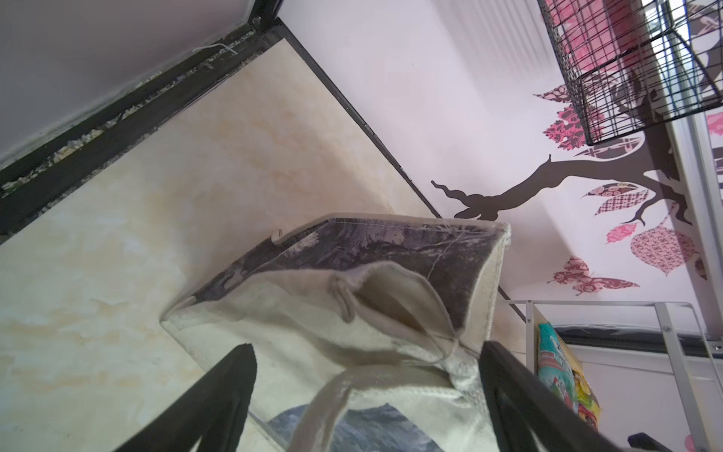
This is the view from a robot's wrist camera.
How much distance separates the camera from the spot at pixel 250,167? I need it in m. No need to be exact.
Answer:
Approximately 0.36 m.
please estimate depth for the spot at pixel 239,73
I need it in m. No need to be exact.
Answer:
0.38 m or so.
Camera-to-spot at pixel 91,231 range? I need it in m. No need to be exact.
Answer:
0.24 m from the camera.
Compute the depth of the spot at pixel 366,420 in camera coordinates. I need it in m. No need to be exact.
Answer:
Approximately 0.15 m.
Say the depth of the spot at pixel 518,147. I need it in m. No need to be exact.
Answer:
That's 0.49 m.
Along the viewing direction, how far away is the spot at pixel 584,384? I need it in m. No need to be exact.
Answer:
I'd estimate 0.50 m.
